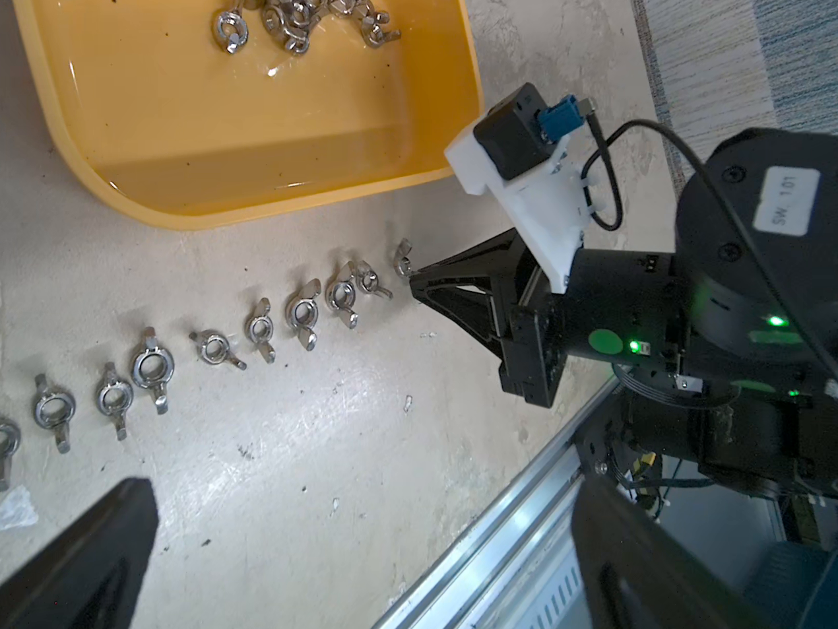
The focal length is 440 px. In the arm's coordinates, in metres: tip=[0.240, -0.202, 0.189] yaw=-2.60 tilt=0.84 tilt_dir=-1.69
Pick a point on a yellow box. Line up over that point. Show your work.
Yellow box: pixel (202, 138)
Going straight down, the gripper lands at: (185, 398)
Error right in the image: about -0.001 m
Error up in the image: about 0.135 m
Image right, in the arm's axes = (cos(yaw), sin(yaw)) = (cos(-2.60), sin(-2.60)) = (-0.857, -0.516)
Image up, in the arm's axes = (-sin(yaw), cos(yaw)) = (0.516, -0.857)
Move = error right * image right + error up * image up = -0.001 * (-0.857, -0.516) + 0.135 * (0.516, -0.857) = (0.071, -0.115) m
Goal = tip + move = (0.240, -0.202) + (0.071, -0.115) = (0.311, -0.317) m
Distance to move = sqrt(0.071^2 + (-0.115)^2) = 0.135 m
Lined up to begin with (within 0.02 m)? 0.135 >= 0.02, so no
